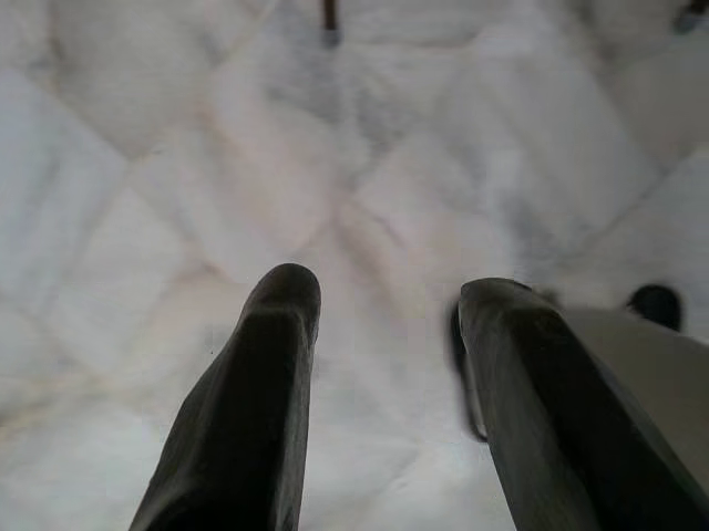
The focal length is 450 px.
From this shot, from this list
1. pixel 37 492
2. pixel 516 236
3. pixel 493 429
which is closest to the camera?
pixel 493 429

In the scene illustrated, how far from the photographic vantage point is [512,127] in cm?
61.2

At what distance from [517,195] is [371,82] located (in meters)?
0.257

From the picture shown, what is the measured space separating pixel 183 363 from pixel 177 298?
9.6cm

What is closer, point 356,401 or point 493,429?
point 493,429

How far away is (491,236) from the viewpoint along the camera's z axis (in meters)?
0.615

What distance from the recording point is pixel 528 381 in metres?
0.064

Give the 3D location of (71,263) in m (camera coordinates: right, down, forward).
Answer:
(-0.427, 0.002, 0.663)

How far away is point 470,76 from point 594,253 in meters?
0.296

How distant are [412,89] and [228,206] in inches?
12.11

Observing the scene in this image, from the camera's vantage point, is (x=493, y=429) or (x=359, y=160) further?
(x=359, y=160)

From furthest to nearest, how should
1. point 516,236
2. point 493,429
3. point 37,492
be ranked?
point 37,492 → point 516,236 → point 493,429

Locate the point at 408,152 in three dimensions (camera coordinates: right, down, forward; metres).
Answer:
(0.070, -0.154, 0.624)

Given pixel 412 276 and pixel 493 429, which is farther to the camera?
pixel 412 276

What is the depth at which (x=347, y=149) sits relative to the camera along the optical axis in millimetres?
631

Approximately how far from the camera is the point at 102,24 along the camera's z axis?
709mm

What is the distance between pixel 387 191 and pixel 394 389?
278 millimetres

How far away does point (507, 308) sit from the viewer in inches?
3.08

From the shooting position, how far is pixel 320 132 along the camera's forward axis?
63.3cm

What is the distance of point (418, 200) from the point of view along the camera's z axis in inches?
24.52

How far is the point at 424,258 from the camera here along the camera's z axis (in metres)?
0.623

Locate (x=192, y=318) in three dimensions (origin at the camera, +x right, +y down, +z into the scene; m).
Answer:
(-0.240, 0.080, 0.648)

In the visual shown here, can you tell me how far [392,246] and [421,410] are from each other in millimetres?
235
